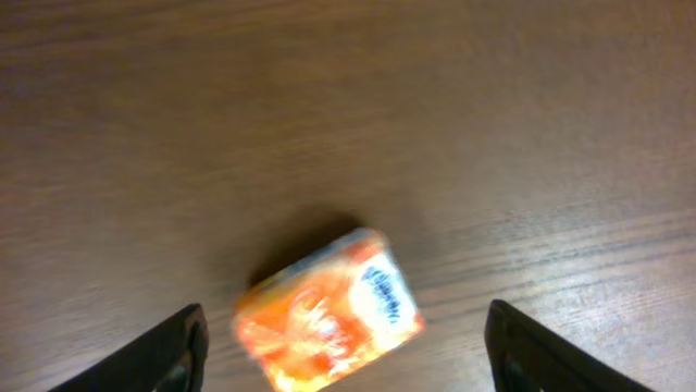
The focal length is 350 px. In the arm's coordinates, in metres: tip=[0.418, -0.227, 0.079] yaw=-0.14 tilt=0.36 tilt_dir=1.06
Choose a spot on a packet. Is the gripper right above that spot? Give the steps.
Packet: at (330, 314)
Spot straight below the gripper: (329, 258)
Gap right in the image ≈ 0.000 m
Gap up in the image ≈ -0.024 m
Image right, in the arm's axes = (cos(yaw), sin(yaw)) = (cos(-0.14), sin(-0.14)) = (0.990, -0.140)
Image up, in the arm's axes = (-sin(yaw), cos(yaw)) = (0.140, 0.990)
Move = gap right × image right + gap up × image up = 0.000 × (0.990, -0.140) + (-0.024) × (0.140, 0.990) = (-0.003, -0.024) m
New position = tip + move = (0.418, -0.227) + (-0.003, -0.024) = (0.415, -0.251) m
Distance to move = √((-0.003)² + (-0.024)²) = 0.024 m
Lined up (within 0.02 m)? 0.024 ≥ 0.02, so no
